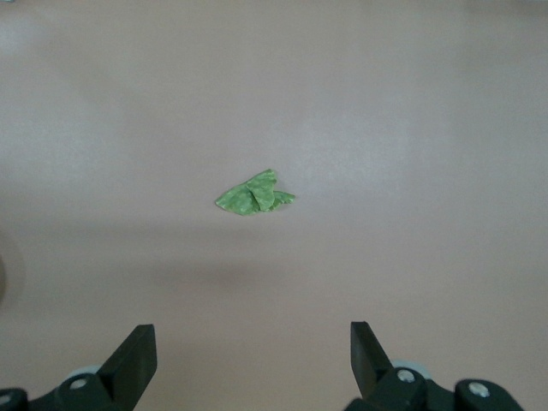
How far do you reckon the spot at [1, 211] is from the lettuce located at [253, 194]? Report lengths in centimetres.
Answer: approx. 48.4cm
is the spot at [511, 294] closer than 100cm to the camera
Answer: yes
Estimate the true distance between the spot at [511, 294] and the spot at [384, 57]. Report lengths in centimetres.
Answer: approx. 50.4cm
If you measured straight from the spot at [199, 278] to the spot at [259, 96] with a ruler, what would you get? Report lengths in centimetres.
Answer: approx. 36.0cm
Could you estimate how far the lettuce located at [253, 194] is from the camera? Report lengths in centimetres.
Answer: approx. 61.9cm
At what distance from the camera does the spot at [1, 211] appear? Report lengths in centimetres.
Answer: approx. 62.6cm
